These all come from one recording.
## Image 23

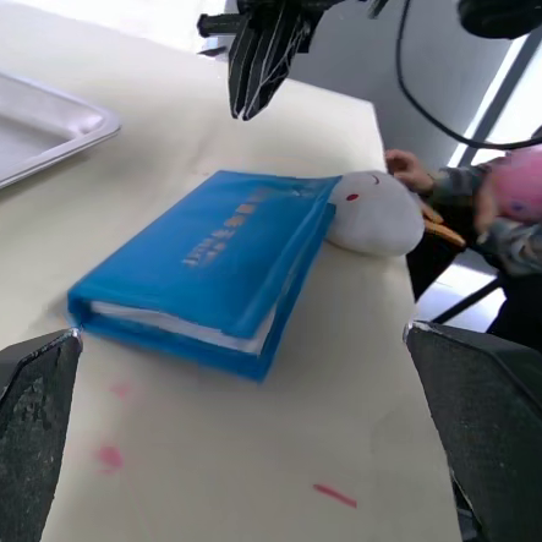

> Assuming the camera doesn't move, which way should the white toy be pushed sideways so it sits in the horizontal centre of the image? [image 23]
left
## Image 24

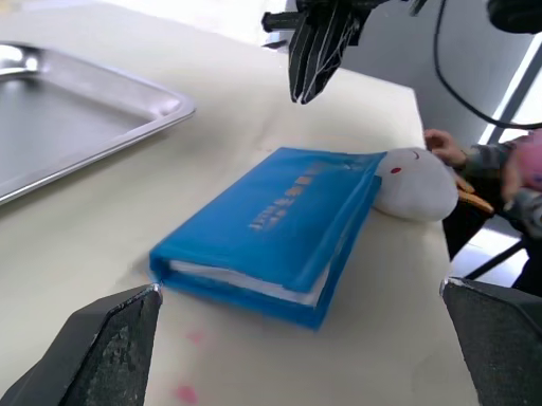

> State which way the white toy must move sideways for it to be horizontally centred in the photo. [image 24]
left
